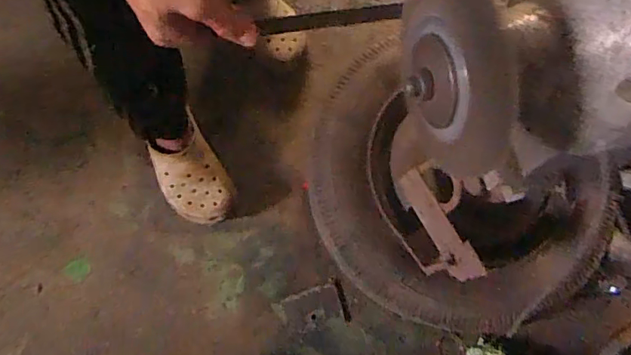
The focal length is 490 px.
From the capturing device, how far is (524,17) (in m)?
0.34

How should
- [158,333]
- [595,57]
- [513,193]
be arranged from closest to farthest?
[595,57], [513,193], [158,333]

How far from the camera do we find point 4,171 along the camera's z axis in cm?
88.9

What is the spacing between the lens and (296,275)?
0.86 meters

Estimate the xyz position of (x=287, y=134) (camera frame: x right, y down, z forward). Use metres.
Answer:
(-0.051, -0.079, 0.905)

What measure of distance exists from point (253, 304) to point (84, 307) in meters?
0.28

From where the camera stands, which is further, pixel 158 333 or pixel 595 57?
pixel 158 333

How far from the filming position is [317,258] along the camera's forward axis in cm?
86.7

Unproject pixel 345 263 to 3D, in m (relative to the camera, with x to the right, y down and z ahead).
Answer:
(0.047, 0.134, 0.766)

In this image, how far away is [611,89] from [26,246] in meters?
0.88

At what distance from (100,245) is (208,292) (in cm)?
20.3

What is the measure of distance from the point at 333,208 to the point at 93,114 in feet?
1.51

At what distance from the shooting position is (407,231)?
756 mm

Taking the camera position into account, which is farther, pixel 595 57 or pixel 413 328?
pixel 413 328

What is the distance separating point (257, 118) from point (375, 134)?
0.753ft

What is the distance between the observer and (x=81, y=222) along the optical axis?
84.8cm

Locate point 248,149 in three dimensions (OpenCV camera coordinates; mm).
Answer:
(-122, -50, 894)

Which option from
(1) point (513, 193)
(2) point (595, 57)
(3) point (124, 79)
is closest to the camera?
(2) point (595, 57)

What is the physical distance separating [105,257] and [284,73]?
1.482 feet

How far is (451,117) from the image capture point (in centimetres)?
33.8

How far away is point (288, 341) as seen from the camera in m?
0.82

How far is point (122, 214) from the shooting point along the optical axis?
854mm

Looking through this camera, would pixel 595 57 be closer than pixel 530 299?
Yes
